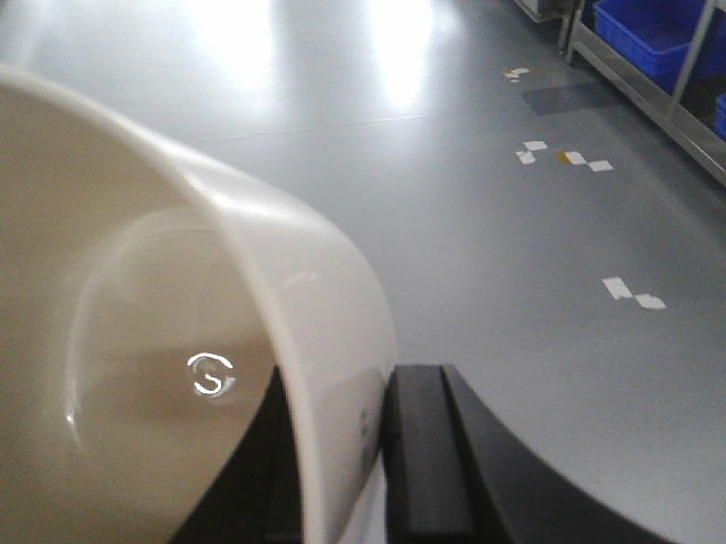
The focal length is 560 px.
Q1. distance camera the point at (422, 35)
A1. 97 inches

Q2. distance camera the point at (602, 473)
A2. 42 inches

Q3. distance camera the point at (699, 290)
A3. 54 inches

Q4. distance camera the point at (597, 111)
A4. 77 inches

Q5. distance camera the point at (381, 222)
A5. 63 inches

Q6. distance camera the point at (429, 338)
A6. 51 inches

